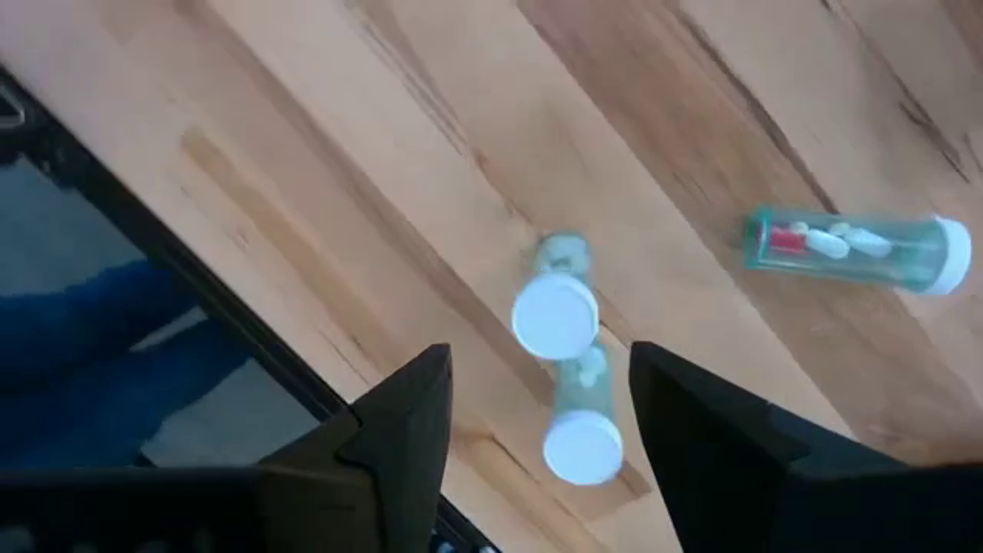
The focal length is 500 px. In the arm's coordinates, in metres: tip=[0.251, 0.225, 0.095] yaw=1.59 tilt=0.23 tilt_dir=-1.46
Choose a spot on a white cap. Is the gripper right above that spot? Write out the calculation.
White cap: at (555, 309)
Spot straight below the gripper: (568, 289)
Offset right in the picture ~ -0.003 m
Offset up in the picture ~ -0.007 m
Picture right, in the arm's axes = (cos(yaw), sin(yaw)) = (cos(1.59), sin(1.59)) = (-0.019, 1.000)
Picture up, in the arm's axes = (-sin(yaw), cos(yaw)) = (-1.000, -0.019)
Move = offset right * picture right + offset up * picture up = -0.003 * (-0.019, 1.000) + (-0.007) * (-1.000, -0.019) = (0.007, -0.003) m
Goal = tip + move = (0.251, 0.225) + (0.007, -0.003) = (0.258, 0.222) m
Length of the move = sqrt(0.007**2 + (-0.003)**2) = 0.008 m
Lined up (within 0.02 m)? 0.008 < 0.02, so yes
